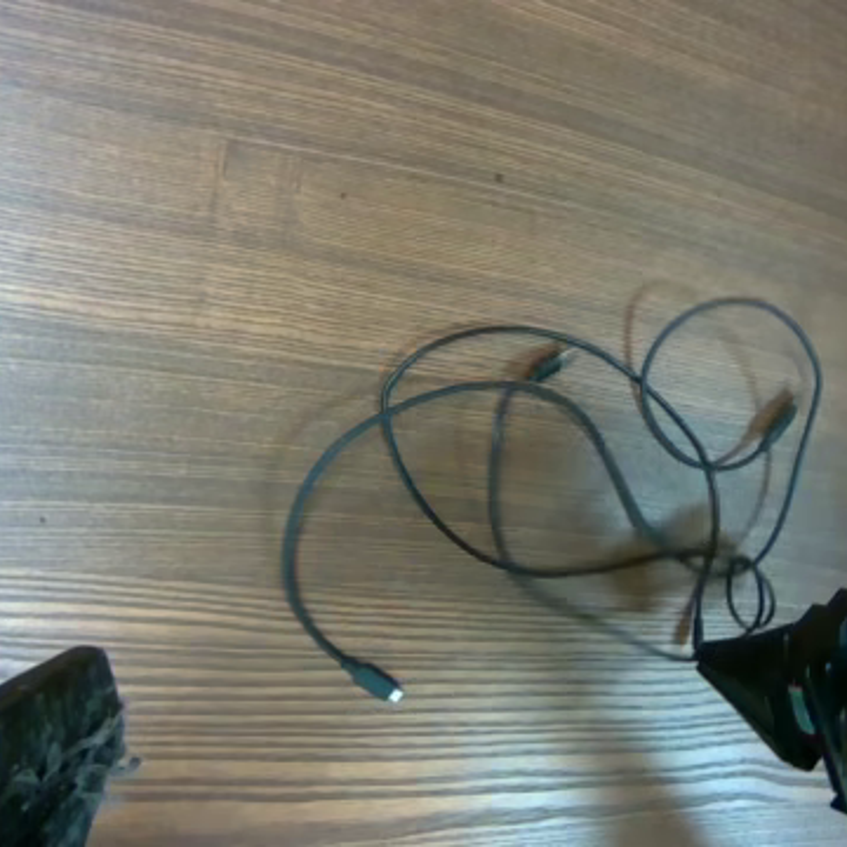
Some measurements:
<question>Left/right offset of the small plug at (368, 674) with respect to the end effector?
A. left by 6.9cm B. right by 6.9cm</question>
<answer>A.</answer>
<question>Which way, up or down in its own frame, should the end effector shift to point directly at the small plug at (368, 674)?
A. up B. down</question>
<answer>B.</answer>
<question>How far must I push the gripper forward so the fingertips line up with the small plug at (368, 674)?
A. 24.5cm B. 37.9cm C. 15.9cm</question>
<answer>A.</answer>
